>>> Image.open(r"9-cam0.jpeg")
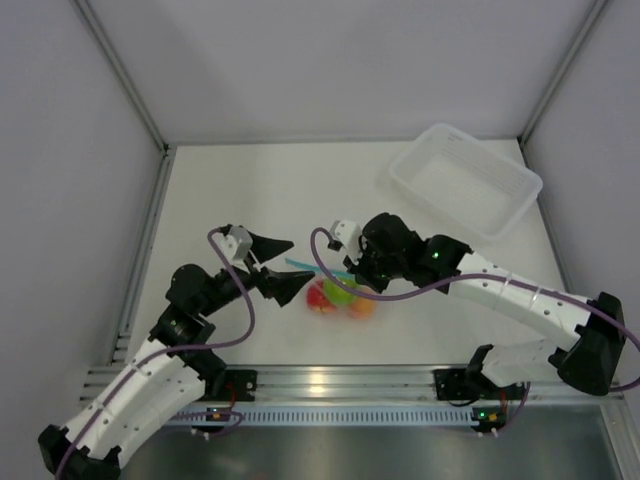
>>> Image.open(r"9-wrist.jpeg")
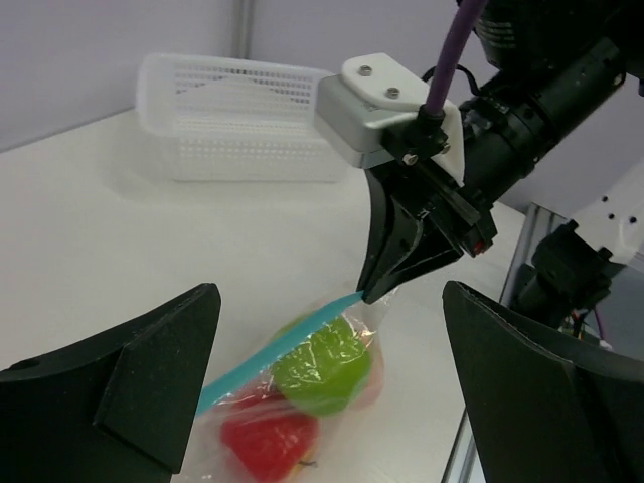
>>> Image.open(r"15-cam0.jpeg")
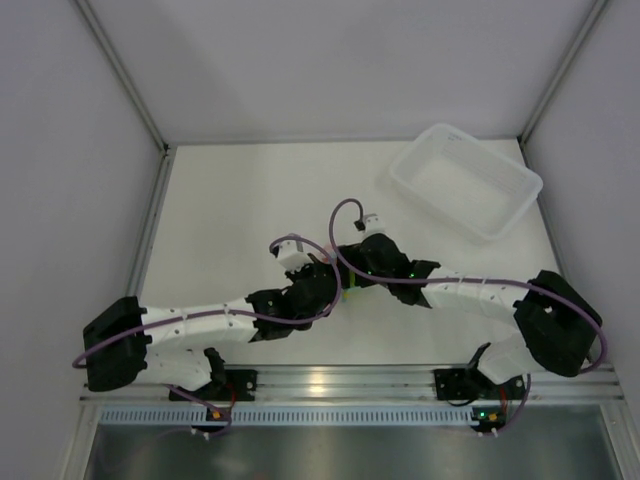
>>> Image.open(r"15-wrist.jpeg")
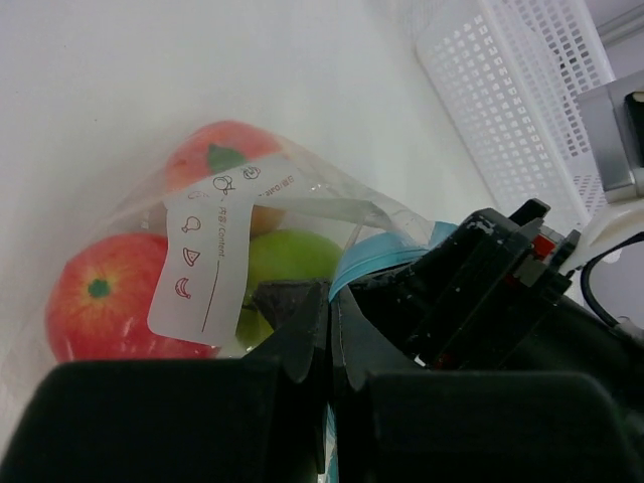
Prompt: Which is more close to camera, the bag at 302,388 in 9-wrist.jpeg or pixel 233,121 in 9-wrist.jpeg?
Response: The bag at 302,388 in 9-wrist.jpeg.

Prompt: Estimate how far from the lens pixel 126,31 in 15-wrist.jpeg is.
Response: 25.3 centimeters.

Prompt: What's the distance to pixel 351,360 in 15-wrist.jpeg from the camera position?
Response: 7.7 centimeters.

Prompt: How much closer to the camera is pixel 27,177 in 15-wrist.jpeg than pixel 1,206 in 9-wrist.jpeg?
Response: 27.8 centimeters.

